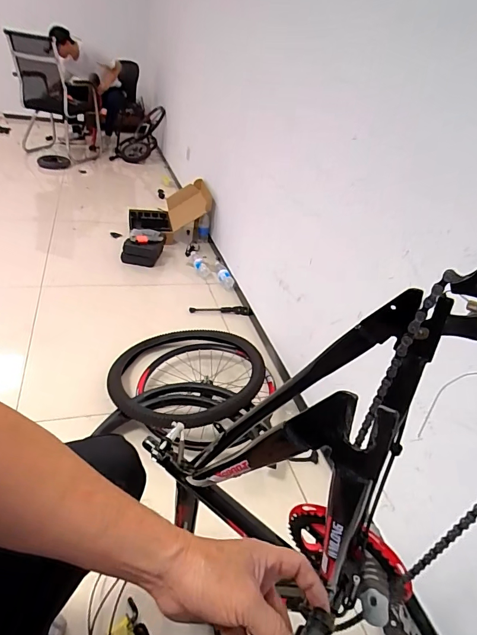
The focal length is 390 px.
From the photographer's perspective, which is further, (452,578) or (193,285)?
(193,285)

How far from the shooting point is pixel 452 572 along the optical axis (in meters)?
0.790

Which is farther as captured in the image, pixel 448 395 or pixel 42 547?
pixel 448 395

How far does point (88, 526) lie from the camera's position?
0.312 m

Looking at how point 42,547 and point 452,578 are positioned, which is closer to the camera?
point 42,547

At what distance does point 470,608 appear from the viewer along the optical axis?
0.766 metres

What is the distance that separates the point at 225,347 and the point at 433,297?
3.795 feet

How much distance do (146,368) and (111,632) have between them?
29.37 inches

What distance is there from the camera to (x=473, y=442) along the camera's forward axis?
761 mm

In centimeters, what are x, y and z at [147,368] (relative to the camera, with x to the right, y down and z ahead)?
(-32.5, 17.9, 136.4)

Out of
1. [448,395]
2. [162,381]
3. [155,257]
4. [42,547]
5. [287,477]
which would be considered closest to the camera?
[42,547]

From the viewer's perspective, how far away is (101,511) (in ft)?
1.052

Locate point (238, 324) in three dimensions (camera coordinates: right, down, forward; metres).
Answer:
(-0.004, 0.029, 1.760)

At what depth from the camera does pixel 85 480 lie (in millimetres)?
333

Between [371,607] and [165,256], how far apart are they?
6.209ft

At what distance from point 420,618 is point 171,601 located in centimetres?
86.5

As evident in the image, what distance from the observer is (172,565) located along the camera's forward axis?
1.066 feet

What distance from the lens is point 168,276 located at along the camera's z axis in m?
2.062

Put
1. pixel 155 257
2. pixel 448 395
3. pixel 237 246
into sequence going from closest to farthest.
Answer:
1. pixel 448 395
2. pixel 155 257
3. pixel 237 246

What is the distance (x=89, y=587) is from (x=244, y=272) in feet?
5.122

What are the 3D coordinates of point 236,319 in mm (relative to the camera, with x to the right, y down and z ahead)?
(-12, 8, 1777)

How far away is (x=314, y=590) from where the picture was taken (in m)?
0.366

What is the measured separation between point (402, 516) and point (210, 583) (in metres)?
0.776
